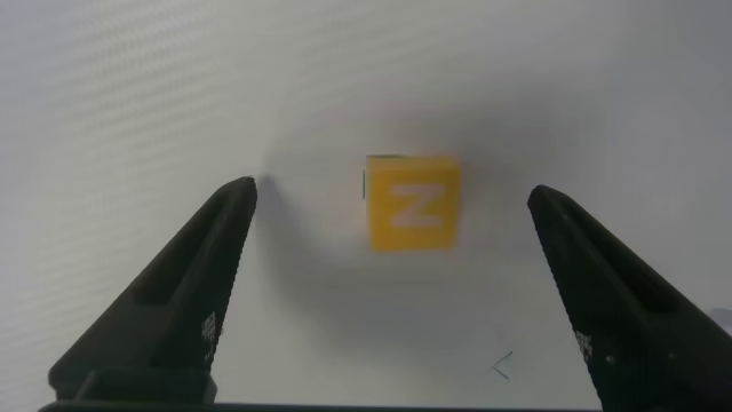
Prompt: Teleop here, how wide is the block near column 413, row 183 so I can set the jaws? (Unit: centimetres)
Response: Around 2.9 centimetres across.

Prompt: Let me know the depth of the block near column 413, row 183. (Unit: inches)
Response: Close to 4.6 inches.

